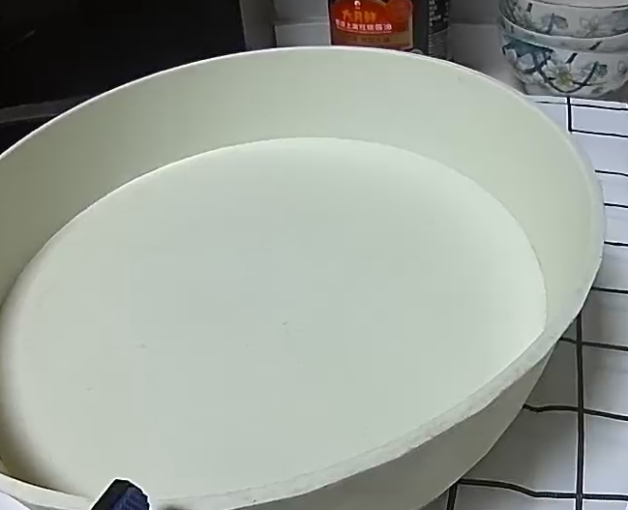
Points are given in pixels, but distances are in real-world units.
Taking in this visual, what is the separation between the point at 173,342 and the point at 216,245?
6.3 centimetres

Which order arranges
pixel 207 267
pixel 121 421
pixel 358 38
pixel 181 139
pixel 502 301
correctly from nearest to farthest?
pixel 121 421
pixel 502 301
pixel 207 267
pixel 181 139
pixel 358 38

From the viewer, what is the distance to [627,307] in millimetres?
256

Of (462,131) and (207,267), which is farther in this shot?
(462,131)

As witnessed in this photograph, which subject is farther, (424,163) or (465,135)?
(424,163)

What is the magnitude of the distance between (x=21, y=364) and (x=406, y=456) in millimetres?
192

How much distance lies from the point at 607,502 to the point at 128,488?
0.549 feet

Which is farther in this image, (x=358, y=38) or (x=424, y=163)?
(x=358, y=38)

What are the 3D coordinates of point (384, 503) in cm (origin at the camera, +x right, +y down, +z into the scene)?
(1.8, 6.5, 14.5)

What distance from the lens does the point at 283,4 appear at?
21.25 inches

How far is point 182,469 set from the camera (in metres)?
0.192

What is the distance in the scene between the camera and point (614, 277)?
0.897 ft

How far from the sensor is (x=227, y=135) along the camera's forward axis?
1.189 feet

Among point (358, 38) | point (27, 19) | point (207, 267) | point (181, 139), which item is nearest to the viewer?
point (207, 267)

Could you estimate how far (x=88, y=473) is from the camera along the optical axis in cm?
19.4

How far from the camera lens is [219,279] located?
0.882 feet

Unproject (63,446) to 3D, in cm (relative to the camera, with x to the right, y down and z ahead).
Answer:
(-9.8, 7.0, 20.5)

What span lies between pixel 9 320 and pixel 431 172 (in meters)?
0.233

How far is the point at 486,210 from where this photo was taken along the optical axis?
286 millimetres

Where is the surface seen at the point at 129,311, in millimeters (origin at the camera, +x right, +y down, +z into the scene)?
(-85, 24, 262)

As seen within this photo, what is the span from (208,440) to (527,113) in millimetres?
192

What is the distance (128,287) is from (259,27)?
32.5 centimetres

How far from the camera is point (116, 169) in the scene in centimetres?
34.4
